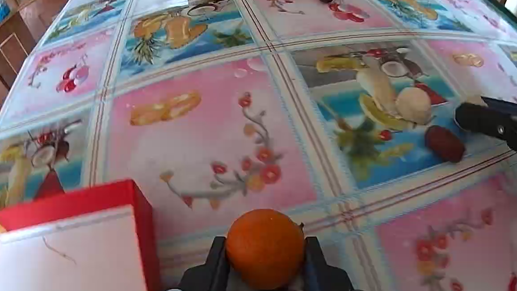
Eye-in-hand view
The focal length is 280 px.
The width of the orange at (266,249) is 3.1 cm.
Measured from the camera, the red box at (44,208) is 11.6 cm away.
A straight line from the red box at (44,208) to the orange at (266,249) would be 12.5 cm long.
